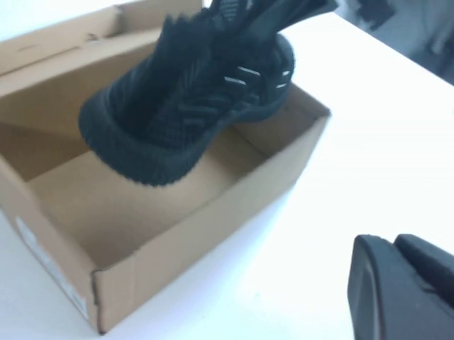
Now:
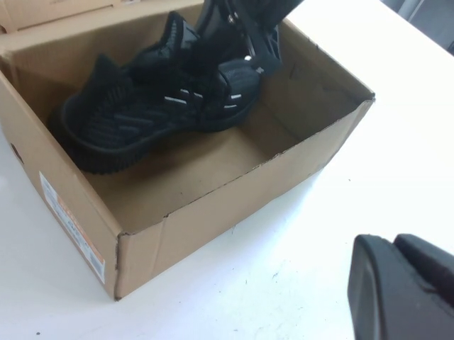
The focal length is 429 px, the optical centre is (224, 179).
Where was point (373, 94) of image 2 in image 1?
[329, 110]
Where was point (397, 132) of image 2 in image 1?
[365, 142]
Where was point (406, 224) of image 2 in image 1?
[380, 230]
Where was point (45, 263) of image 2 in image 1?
[30, 304]
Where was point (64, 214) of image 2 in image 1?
[43, 255]
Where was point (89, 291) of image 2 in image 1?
[74, 328]
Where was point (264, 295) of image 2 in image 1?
[246, 313]
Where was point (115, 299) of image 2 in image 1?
[100, 333]
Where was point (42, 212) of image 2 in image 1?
[24, 255]
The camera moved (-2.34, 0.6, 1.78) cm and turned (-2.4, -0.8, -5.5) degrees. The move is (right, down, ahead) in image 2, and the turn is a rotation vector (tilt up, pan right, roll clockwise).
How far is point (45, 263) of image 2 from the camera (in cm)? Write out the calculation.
Same point in image 1: (30, 304)
Lens distortion: small
Corrected for the turn = (30, 304) rotated by (2.4, 0.8, 5.5) degrees = (29, 266)
Disparity in x = 29 - 45 = -16 px
Pixels from centre = 29 - 224 = -195 px
Depth = (focal length * move right - pixels from centre * move ahead) / disparity = (429 * (-2.34) - (-195) * 1.78) / (-16) = (-1003.86 - (-347.1)) / (-16) = -656.76 / (-16) = 41.0 cm
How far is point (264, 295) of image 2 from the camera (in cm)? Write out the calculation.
Same point in image 1: (246, 313)
Lens distortion: small
Corrected for the turn = (246, 313) rotated by (2.4, 0.8, 5.5) degrees = (240, 295)
Disparity in x = 240 - 264 = -24 px
Pixels from centre = 240 - 224 = 16 px
Depth = (focal length * move right - pixels from centre * move ahead) / disparity = (429 * (-2.34) - 16 * 1.78) / (-24) = (-1003.86 - 28.48) / (-24) = -1032.34 / (-24) = 43.0 cm
